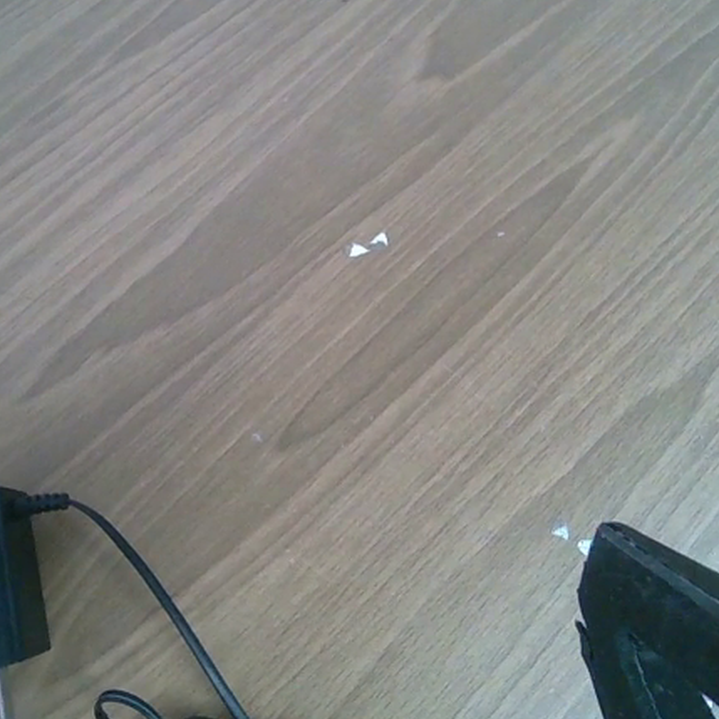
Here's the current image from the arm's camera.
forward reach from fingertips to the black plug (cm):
5.3
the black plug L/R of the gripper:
left
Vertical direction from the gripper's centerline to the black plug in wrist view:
down
